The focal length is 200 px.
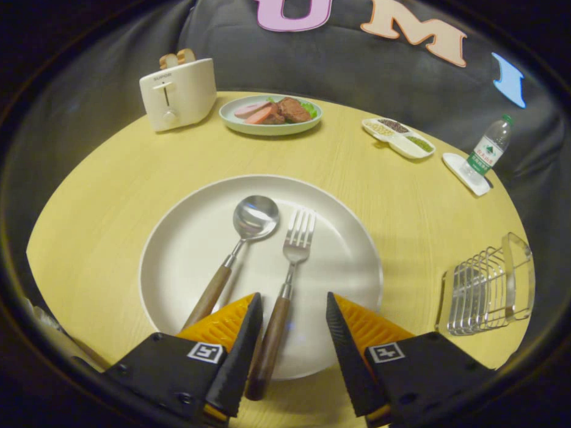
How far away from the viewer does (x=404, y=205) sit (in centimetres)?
25.2

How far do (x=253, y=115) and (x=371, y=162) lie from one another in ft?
0.810

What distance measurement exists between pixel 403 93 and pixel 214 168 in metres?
0.622

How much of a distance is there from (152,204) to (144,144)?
0.721 ft

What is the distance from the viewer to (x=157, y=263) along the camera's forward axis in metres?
0.153

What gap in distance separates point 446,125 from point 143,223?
0.844 m

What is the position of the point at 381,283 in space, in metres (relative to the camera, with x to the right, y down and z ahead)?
(0.080, 0.067, 0.145)

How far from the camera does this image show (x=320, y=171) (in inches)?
11.11

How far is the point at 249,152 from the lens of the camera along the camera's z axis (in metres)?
0.301

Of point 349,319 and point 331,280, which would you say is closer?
point 349,319

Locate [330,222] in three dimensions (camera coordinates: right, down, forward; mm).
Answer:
(47, 10, 205)

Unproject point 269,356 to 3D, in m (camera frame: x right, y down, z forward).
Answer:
(-0.014, 0.112, 0.104)

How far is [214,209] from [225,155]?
0.133m

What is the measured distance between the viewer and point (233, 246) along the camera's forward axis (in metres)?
0.188

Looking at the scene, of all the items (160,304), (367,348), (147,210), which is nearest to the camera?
(367,348)

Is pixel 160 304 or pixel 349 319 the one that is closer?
pixel 349 319

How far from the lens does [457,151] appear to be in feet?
1.396

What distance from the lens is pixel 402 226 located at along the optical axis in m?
0.228

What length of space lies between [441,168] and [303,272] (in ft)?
1.310

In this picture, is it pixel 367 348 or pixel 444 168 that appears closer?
pixel 367 348

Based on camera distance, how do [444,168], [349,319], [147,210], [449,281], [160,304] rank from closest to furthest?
[349,319], [160,304], [449,281], [147,210], [444,168]

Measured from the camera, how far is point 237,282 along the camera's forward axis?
0.168 metres

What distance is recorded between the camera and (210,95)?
1.226 ft
